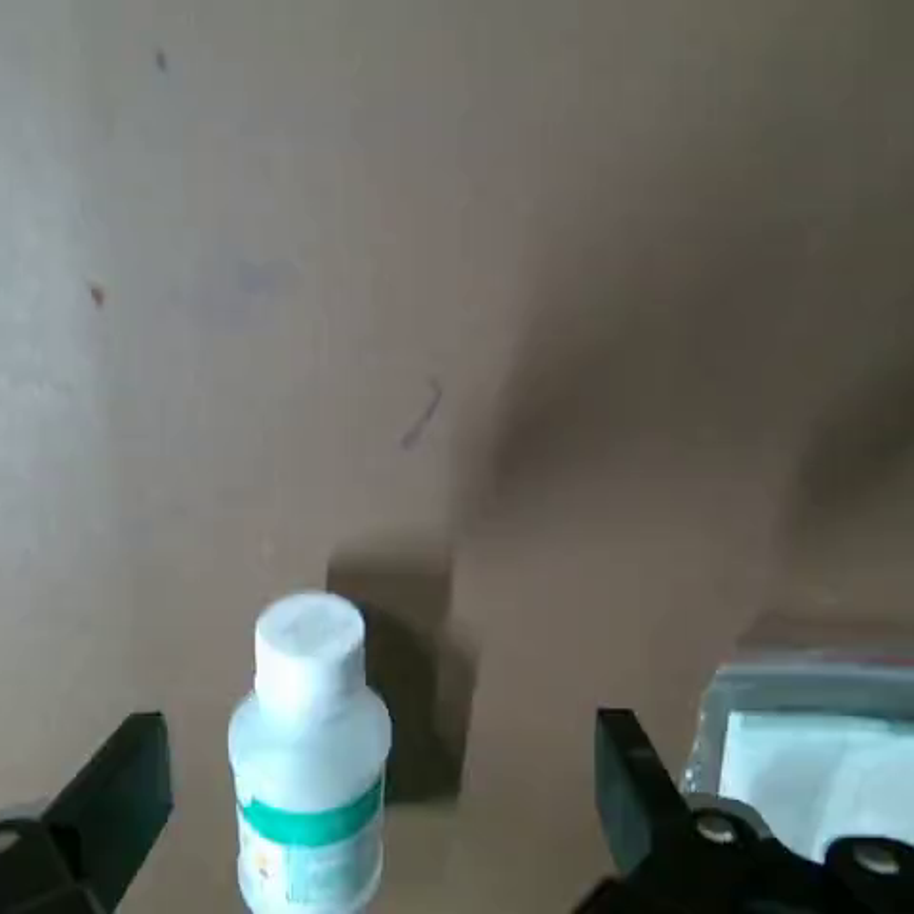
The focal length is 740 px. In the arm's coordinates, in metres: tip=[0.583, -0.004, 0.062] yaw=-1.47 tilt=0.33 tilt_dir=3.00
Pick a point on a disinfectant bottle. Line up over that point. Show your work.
Disinfectant bottle: pixel (309, 734)
Going straight down, the gripper lands at: (415, 564)
Error right in the image ≈ -0.026 m
Error up in the image ≈ -0.033 m
Image right, in the arm's axes = (cos(yaw), sin(yaw)) = (cos(-1.47), sin(-1.47)) = (0.101, -0.995)
Image up, in the arm's axes = (-sin(yaw), cos(yaw)) = (0.995, 0.101)
Move = error right × image right + error up × image up = -0.026 × (0.101, -0.995) + (-0.033) × (0.995, 0.101) = (-0.035, 0.023) m
New position = tip + move = (0.583, -0.004) + (-0.035, 0.023) = (0.548, 0.019) m
Length of the move = √((-0.035)² + 0.023²) = 0.042 m
Already lined up (within 0.02 m)? 0.042 ≥ 0.02, so no
